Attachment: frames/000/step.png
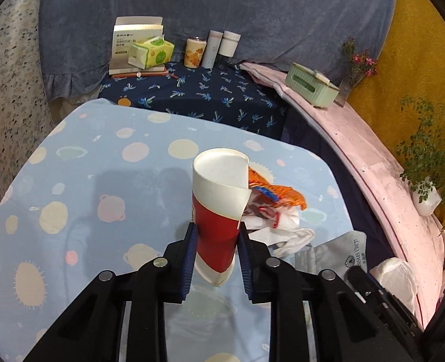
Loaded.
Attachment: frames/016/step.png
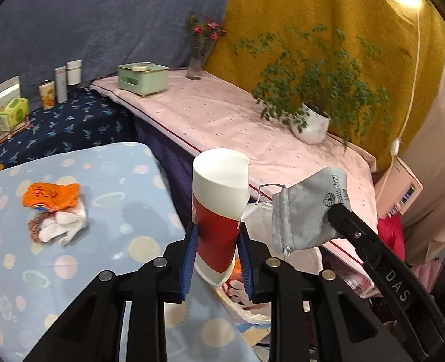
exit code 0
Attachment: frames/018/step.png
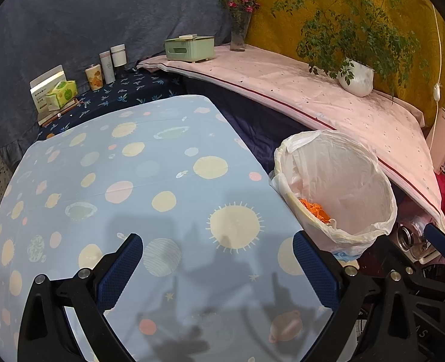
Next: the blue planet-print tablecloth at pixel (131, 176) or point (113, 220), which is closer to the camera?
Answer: Point (113, 220)
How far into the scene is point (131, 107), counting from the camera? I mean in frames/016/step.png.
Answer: 22.6 in
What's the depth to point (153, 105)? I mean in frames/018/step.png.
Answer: 17.8 in
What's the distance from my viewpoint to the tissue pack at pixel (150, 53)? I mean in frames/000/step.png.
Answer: 18.4 in
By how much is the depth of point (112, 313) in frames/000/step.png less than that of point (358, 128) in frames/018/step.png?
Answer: 11.6 in
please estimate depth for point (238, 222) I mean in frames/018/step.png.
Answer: 8.9 in
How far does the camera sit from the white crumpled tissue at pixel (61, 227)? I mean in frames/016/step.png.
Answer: 8.6 in
